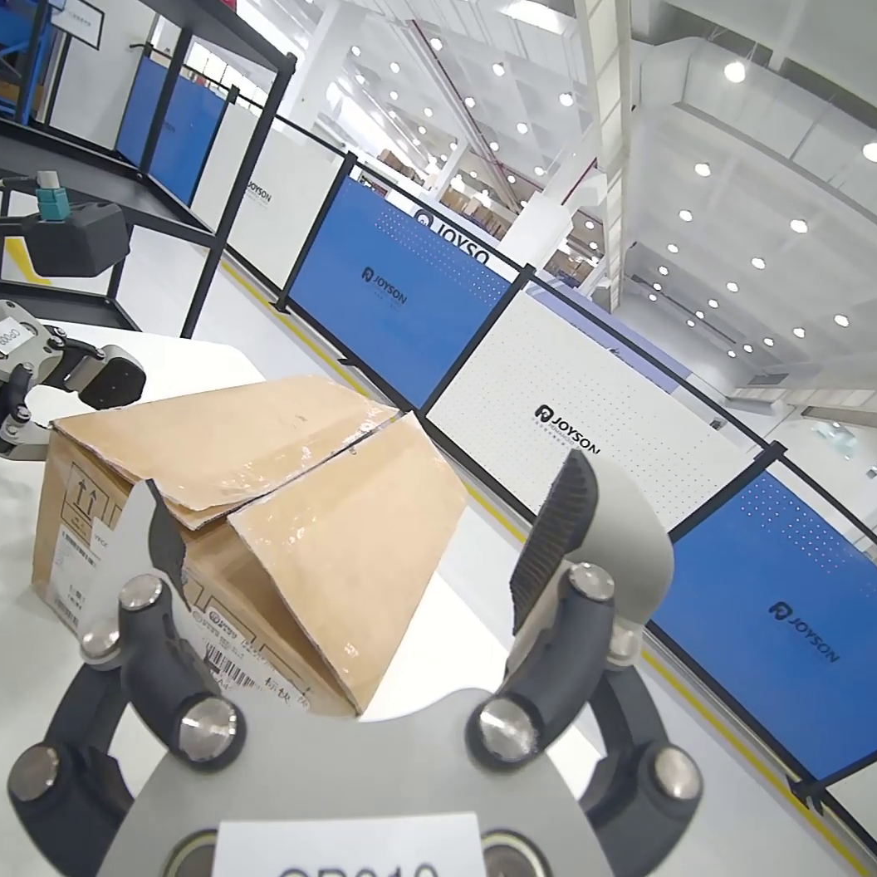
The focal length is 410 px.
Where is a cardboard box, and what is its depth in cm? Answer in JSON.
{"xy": [367, 510], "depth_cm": 31.1}
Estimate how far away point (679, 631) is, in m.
2.114
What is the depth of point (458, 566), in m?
1.725
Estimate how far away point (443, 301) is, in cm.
255.8
